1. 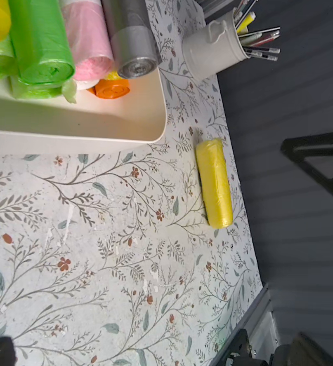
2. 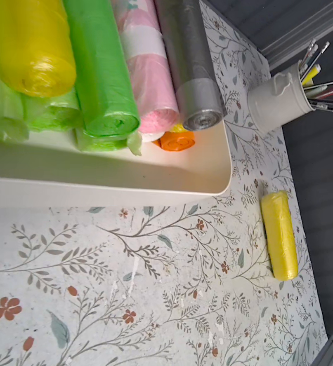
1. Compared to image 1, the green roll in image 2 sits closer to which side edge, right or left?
right
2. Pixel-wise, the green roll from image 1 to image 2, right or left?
right
